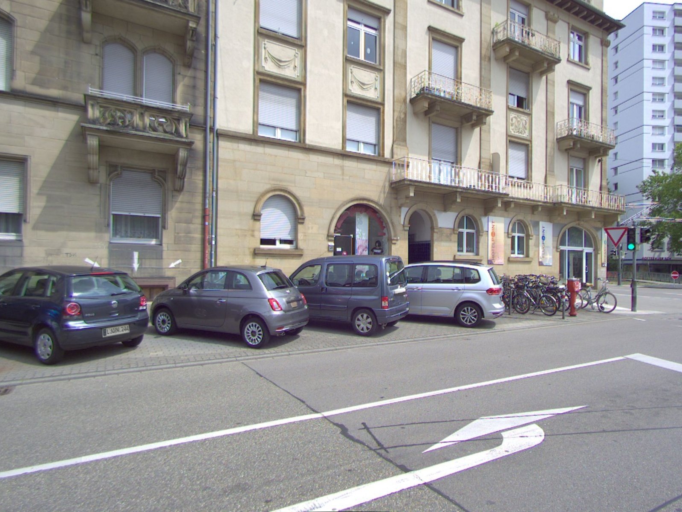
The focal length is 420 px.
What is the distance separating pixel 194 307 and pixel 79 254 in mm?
5617

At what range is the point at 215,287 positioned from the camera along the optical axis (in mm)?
8450

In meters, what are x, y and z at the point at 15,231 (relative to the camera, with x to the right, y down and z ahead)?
(-8.75, -0.62, 11.55)

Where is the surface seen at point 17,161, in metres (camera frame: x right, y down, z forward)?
(-8.66, -2.44, 11.49)

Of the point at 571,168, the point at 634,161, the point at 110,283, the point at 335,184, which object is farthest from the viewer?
the point at 634,161

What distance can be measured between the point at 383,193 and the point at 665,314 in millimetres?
10332

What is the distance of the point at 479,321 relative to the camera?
37.1 ft

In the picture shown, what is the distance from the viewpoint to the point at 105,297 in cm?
723

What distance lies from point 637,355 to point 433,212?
11.7m

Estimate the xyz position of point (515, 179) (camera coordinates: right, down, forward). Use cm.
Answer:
(865, -360, 2054)

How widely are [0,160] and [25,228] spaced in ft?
5.98

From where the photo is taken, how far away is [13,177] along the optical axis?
11454 millimetres

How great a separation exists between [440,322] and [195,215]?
8.20 m

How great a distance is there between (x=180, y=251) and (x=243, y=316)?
5.98 m

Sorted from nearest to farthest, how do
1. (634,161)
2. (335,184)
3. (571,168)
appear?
(335,184) < (571,168) < (634,161)

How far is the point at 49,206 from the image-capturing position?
38.2ft

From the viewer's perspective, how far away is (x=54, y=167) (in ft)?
38.5

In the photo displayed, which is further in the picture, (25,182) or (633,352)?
(25,182)

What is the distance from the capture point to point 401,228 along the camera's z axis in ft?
57.4

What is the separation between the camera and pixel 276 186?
1482cm

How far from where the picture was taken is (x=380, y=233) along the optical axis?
61.6 ft

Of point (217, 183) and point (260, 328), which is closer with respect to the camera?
point (260, 328)

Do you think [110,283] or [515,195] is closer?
[110,283]
